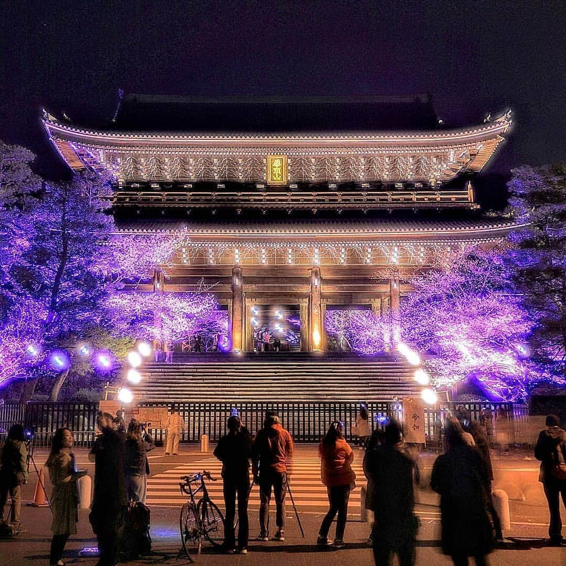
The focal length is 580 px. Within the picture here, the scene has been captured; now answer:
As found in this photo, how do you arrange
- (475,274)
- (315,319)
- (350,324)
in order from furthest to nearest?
(350,324) > (315,319) > (475,274)

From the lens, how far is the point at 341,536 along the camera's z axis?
7699 mm

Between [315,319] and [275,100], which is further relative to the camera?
[275,100]

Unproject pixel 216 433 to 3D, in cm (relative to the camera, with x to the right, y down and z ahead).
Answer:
(-223, 502, 1928)

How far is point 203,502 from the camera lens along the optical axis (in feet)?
25.1

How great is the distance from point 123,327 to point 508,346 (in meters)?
13.7

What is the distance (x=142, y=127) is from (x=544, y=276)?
2146cm

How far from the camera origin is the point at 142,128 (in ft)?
98.7

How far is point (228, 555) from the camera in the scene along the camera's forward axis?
24.2 feet

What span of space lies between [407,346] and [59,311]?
46.8 ft

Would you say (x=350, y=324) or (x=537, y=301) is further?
(x=350, y=324)

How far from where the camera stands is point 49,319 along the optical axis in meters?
18.8

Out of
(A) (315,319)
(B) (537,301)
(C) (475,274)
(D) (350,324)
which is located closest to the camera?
(B) (537,301)

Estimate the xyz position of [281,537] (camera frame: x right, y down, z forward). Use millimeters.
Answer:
(-18, 3576, 8109)

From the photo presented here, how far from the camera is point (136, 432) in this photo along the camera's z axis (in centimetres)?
826

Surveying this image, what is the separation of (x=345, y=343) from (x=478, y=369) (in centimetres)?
1392

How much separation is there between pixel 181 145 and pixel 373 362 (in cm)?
1345

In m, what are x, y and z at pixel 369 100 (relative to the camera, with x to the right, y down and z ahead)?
(5.24, -11.06, 35.12)

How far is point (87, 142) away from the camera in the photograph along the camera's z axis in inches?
1077

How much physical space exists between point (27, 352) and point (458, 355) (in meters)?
15.1

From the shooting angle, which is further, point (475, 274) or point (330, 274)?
point (330, 274)

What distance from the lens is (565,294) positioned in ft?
60.3

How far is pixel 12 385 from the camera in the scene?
25.8 metres
